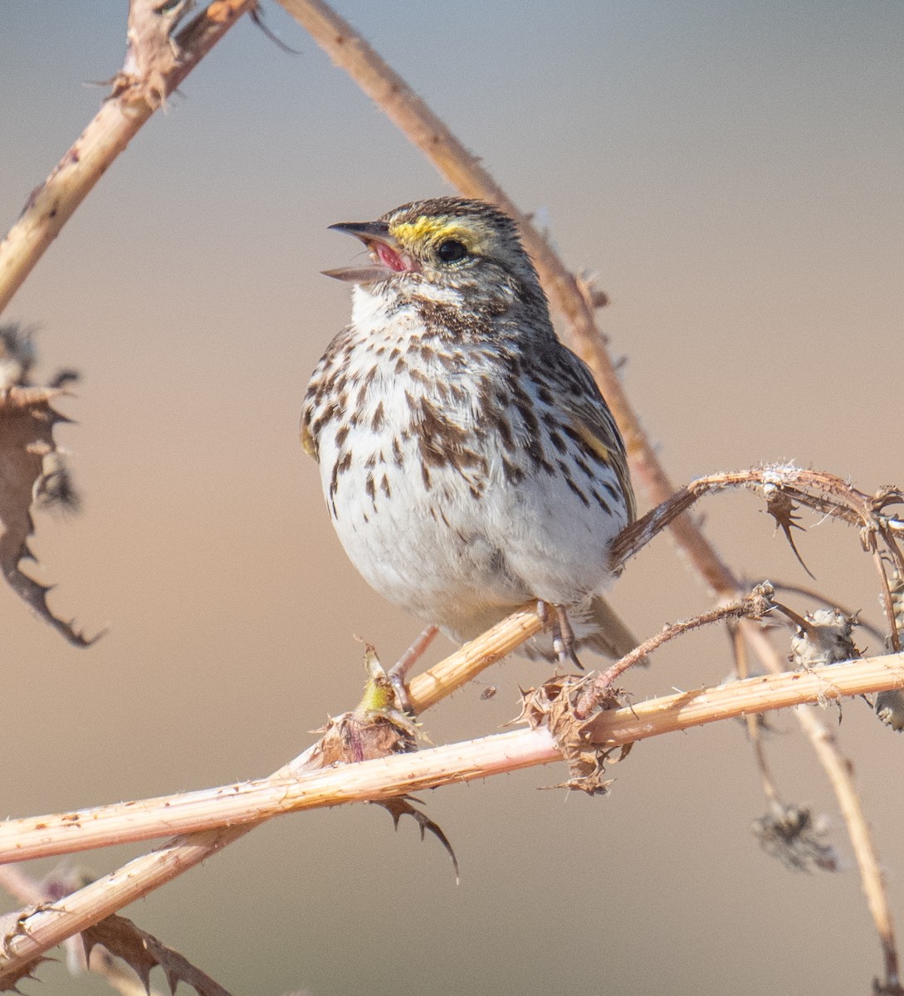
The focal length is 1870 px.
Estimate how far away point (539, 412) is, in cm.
35.5
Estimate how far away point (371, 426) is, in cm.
35.2
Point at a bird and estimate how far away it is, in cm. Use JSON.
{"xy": [468, 436], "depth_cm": 34.1}
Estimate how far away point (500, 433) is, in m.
0.34
